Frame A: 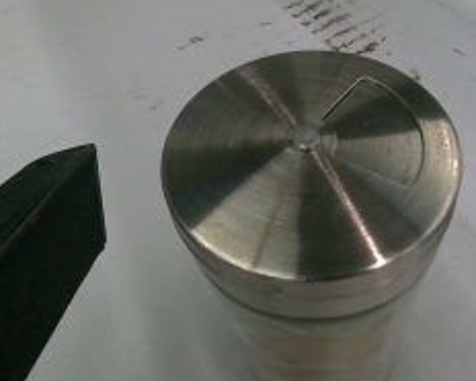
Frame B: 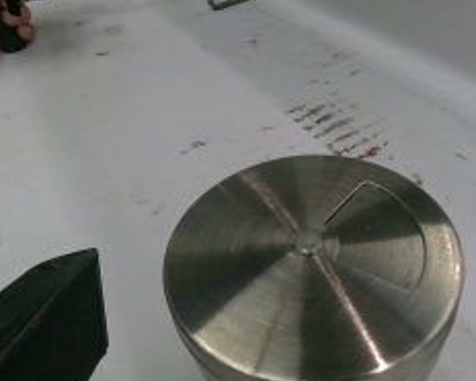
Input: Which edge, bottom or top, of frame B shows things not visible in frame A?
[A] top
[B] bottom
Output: [A] top
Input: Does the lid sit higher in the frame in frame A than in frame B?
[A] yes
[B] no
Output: [A] yes
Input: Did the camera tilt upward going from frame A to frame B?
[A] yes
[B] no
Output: [A] yes
